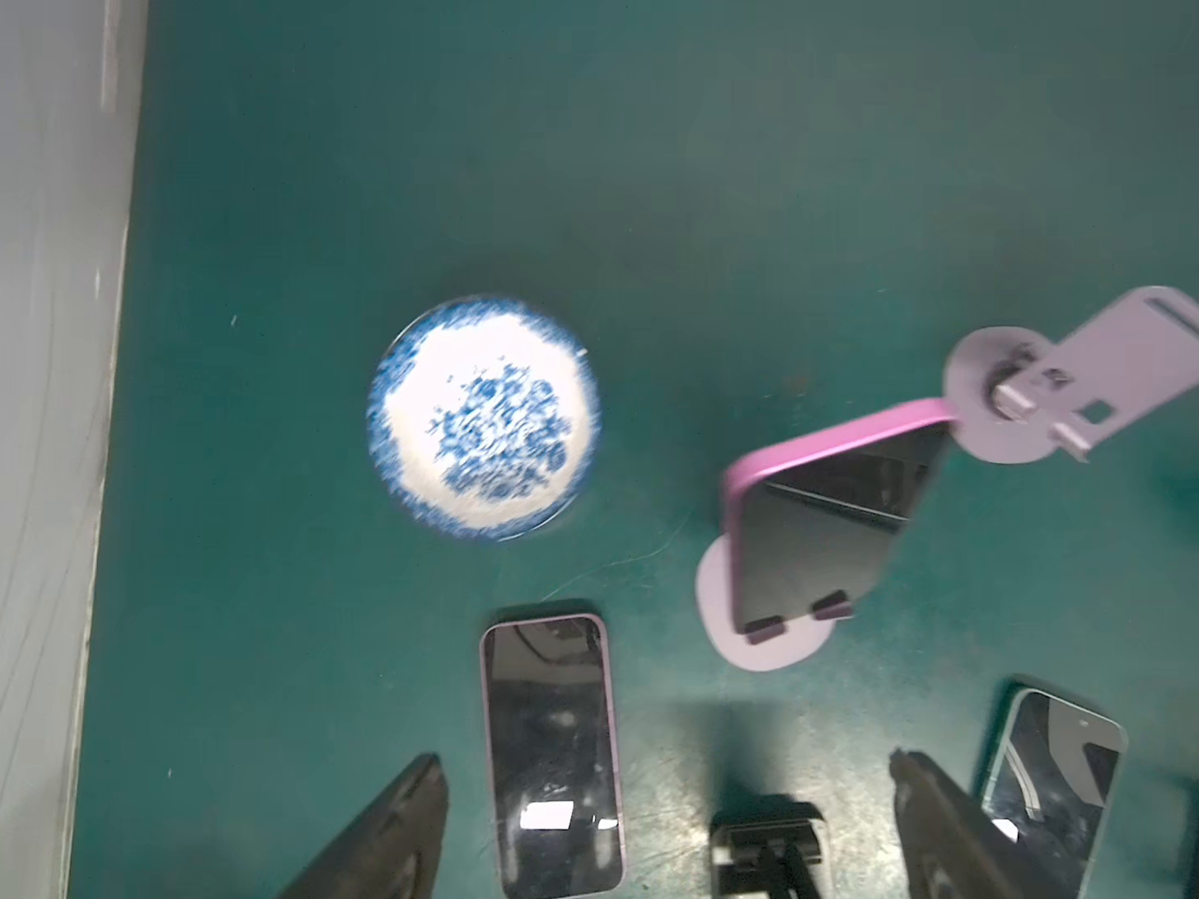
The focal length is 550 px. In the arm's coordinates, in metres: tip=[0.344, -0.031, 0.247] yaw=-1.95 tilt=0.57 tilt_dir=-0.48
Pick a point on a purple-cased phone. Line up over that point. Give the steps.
Purple-cased phone: at (554, 774)
Where the gripper would land: (645, 612)
Gap right in the image ≈ -0.052 m
Gap up in the image ≈ -0.084 m
Image right, in the arm's axes = (cos(yaw), sin(yaw)) = (cos(-1.95), sin(-1.95)) = (-0.370, -0.929)
Image up, in the arm's axes = (-sin(yaw), cos(yaw)) = (0.929, -0.370)
Move = gap right * image right + gap up * image up = -0.052 * (-0.370, -0.929) + (-0.084) * (0.929, -0.370) = (-0.059, 0.079) m
Target = tip + move = (0.344, -0.031) + (-0.059, 0.079) = (0.285, 0.048) m
Distance to move = sqrt((-0.059)^2 + 0.079^2) = 0.099 m
Lined up to begin with (within 0.02 m)? 0.099 >= 0.02, so no
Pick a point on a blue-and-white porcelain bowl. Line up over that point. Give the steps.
Blue-and-white porcelain bowl: at (482, 417)
Where the gripper would land: (645, 612)
Gap right in the image ≈ -0.095 m
Gap up in the image ≈ 0.109 m
Image right, in the arm's axes = (cos(yaw), sin(yaw)) = (cos(-1.95), sin(-1.95)) = (-0.370, -0.929)
Image up, in the arm's axes = (-sin(yaw), cos(yaw)) = (0.929, -0.370)
Move = gap right * image right + gap up * image up = -0.095 * (-0.370, -0.929) + 0.109 * (0.929, -0.370) = (0.136, 0.048) m
Target = tip + move = (0.344, -0.031) + (0.136, 0.048) = (0.480, 0.017) m
Distance to move = sqrt(0.136^2 + 0.048^2) = 0.144 m
Lined up to begin with (within 0.02 m)? 0.144 >= 0.02, so no
